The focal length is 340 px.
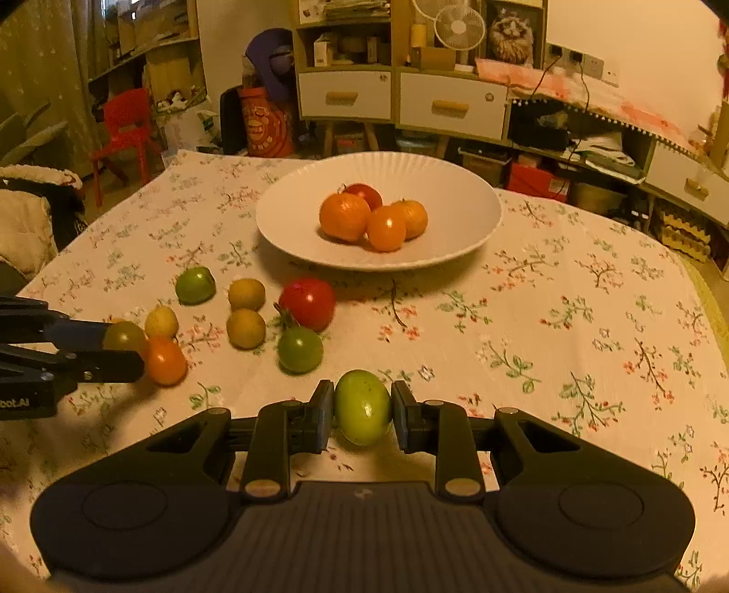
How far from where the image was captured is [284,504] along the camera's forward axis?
52mm

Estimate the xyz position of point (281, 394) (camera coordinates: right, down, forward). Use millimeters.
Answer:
(-47, 49, 192)

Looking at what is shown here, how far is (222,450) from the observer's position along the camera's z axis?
7.6 centimetres

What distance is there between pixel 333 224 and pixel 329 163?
4.86 inches

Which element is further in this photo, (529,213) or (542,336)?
(529,213)

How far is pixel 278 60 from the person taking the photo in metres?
1.06

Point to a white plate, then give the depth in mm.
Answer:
[292, 219], 289 mm

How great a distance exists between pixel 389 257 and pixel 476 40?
1153 mm

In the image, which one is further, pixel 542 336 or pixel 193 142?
pixel 193 142

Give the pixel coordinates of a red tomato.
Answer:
(367,194)

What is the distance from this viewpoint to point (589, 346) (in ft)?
0.65

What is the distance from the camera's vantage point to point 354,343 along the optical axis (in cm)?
21.6

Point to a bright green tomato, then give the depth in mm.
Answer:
(362,407), 132 mm

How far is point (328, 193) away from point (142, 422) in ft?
0.88

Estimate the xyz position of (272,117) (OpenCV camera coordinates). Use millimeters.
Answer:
(-389, -838, 1272)

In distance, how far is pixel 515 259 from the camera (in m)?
0.28

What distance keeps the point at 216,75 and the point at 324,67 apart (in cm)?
86.6

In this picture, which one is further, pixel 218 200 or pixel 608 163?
pixel 608 163

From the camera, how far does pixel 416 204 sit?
280 millimetres

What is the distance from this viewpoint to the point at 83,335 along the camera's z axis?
15.6cm
